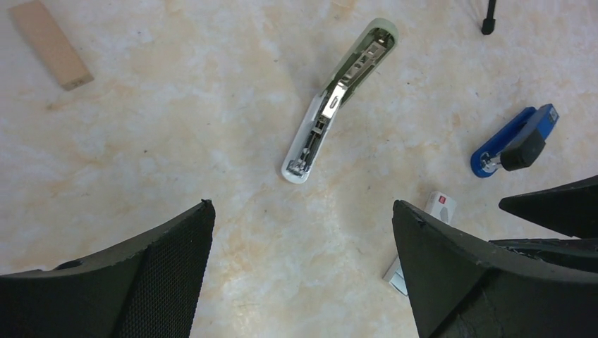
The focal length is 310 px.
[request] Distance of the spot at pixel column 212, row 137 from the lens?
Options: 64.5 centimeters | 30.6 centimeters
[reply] 30.6 centimeters
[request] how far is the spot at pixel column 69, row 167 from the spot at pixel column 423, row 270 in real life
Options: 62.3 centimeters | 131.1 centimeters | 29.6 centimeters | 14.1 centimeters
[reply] 29.6 centimeters
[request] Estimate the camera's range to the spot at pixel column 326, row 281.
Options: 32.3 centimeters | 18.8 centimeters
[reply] 32.3 centimeters
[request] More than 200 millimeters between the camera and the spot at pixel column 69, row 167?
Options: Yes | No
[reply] Yes
